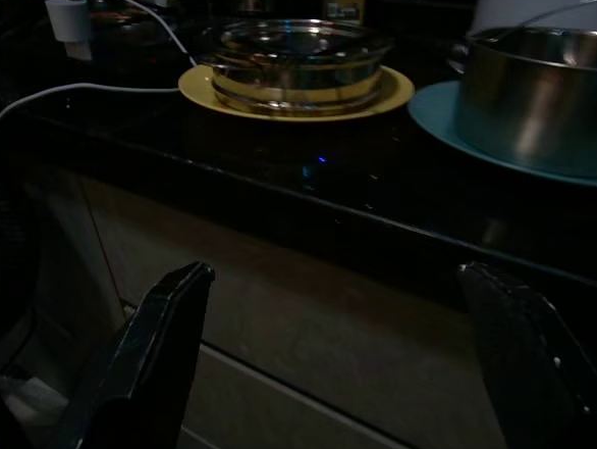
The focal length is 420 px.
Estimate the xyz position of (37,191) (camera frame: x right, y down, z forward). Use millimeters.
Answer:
(-301, -38, 485)

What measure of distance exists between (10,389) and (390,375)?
3.042 ft

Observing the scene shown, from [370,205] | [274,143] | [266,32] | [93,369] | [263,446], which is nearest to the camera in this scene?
[93,369]

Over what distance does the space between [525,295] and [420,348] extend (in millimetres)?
243

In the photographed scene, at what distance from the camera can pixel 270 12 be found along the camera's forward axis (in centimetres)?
58.4

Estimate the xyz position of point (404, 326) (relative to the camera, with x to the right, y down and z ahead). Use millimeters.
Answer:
(78, 74, 306)

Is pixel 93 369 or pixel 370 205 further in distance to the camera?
pixel 370 205

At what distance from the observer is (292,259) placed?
1.080 feet

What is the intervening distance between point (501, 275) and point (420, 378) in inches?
10.30

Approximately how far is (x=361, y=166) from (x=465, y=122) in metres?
0.100

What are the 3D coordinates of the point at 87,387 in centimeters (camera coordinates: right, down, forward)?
(-3.3, 2.6, 6.6)

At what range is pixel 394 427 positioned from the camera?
1.224 feet

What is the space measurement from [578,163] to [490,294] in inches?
9.39

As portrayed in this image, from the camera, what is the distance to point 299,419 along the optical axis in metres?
0.451

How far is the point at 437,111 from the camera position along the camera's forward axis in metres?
0.346

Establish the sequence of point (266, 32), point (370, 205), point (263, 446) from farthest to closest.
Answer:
point (263, 446) > point (266, 32) > point (370, 205)

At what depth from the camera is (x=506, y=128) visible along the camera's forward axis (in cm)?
28.9

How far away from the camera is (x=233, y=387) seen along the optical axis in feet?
1.601

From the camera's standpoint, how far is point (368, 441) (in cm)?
40.6

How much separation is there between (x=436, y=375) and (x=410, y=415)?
6.4cm

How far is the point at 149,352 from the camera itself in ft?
0.231

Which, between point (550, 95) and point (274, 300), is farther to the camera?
point (274, 300)

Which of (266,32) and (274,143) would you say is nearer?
(274,143)
